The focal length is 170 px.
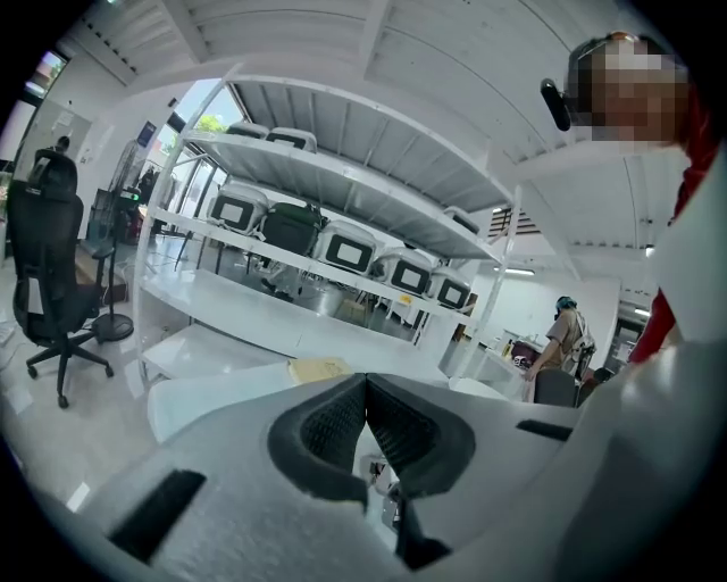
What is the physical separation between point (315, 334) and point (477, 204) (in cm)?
146.8

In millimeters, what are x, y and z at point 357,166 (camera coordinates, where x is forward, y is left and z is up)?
(1177, 31, 954)

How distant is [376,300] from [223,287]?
3814mm

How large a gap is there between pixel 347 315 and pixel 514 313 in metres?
4.051

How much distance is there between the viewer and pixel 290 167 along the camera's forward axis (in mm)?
735

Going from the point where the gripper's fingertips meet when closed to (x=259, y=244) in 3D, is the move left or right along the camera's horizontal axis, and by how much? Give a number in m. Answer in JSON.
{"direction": "left", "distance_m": 0.417}

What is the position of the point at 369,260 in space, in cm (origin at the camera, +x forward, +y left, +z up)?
(92.7, -4.6, 15.0)

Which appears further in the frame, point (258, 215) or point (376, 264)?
point (376, 264)

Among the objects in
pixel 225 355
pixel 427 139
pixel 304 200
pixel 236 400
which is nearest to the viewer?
pixel 236 400

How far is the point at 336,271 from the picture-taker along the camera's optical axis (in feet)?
2.281

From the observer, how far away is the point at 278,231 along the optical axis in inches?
31.54

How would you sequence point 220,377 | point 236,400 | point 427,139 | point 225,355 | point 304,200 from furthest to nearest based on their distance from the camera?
point 304,200 → point 427,139 → point 225,355 → point 220,377 → point 236,400

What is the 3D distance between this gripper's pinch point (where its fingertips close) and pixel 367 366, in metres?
0.758

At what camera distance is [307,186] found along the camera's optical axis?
965 millimetres

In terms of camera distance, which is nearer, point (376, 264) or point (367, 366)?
point (367, 366)

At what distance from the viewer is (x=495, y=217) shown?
11.921 feet

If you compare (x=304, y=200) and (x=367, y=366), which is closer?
(x=367, y=366)

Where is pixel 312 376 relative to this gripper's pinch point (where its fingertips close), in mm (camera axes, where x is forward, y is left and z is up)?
(384, 160, -227)

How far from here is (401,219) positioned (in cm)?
96.8

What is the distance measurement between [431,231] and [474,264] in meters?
0.646

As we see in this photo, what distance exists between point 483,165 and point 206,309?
7.978ft

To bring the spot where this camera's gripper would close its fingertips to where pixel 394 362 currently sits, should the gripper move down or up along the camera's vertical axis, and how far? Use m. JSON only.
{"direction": "down", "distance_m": 0.386}

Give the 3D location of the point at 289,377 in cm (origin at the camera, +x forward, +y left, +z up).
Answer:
(49.8, 23.6, -29.4)

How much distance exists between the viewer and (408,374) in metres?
0.853

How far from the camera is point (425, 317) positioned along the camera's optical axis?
1.488m

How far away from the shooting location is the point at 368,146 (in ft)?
3.116

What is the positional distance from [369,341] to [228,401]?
918 mm
